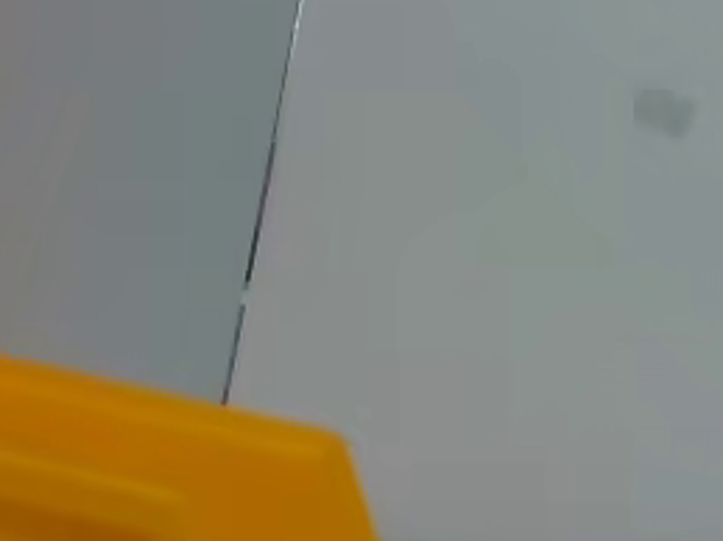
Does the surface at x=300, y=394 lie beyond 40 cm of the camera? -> yep
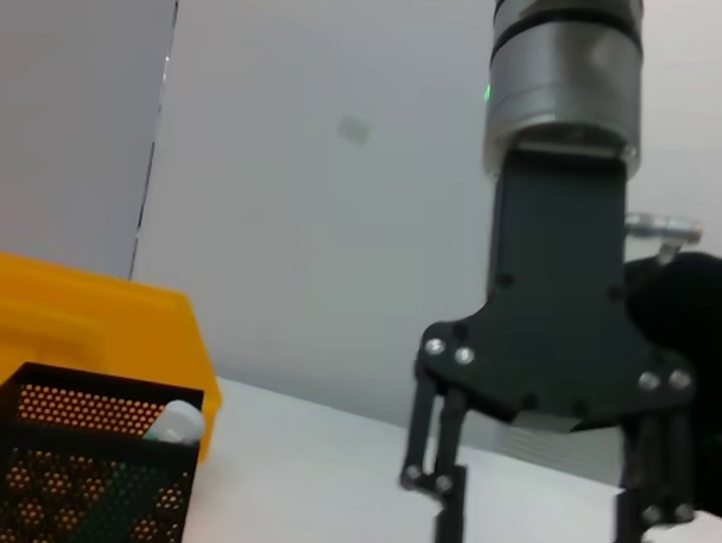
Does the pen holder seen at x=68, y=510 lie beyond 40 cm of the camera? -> nope
